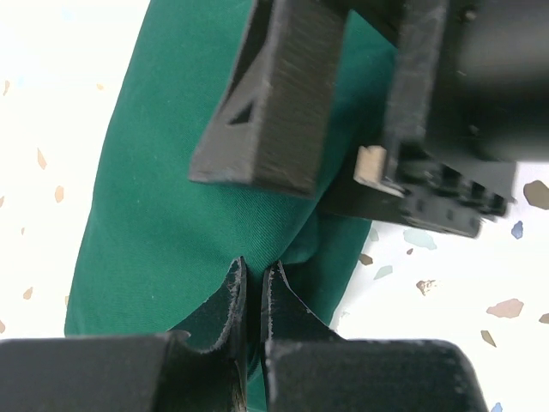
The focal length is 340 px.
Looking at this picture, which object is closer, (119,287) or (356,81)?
(356,81)

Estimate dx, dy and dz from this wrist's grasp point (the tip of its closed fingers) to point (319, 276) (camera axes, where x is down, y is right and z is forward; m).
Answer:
(0.010, 0.028, 0.021)

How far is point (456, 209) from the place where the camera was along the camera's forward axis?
10.7cm

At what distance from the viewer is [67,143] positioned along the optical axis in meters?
0.333

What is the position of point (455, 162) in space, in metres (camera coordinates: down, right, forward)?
(-0.012, 0.047, 0.088)

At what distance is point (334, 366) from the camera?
3.2 cm

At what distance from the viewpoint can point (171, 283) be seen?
164 mm

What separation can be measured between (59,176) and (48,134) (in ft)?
0.153

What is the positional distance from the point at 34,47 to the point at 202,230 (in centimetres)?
34.5

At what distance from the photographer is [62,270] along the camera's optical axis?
0.336m

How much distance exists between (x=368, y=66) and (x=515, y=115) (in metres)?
0.081

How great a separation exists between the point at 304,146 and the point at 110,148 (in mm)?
152

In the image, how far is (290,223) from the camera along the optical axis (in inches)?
5.28

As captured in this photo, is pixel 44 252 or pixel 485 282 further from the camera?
pixel 44 252

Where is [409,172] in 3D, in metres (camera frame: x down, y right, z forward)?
(-0.009, 0.033, 0.084)

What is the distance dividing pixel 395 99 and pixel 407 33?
0.65 inches

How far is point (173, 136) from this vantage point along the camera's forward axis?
0.170 meters

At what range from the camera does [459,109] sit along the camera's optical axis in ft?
0.277

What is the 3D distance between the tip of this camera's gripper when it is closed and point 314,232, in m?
0.031

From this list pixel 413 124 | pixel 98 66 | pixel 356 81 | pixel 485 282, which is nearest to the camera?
pixel 413 124

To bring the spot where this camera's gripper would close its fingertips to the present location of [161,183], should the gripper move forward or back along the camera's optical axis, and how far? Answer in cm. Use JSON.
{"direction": "forward", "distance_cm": 2.3}

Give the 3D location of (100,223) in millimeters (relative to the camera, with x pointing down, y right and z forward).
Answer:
(9, -108, 199)

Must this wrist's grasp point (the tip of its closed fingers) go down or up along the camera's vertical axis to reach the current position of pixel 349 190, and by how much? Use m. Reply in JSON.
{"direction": "up", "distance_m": 0.034}

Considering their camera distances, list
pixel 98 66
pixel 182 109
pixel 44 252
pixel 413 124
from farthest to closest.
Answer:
pixel 44 252 → pixel 98 66 → pixel 182 109 → pixel 413 124

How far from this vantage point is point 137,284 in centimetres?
17.7

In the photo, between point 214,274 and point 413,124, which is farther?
point 214,274

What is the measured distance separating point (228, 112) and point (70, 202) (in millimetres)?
288
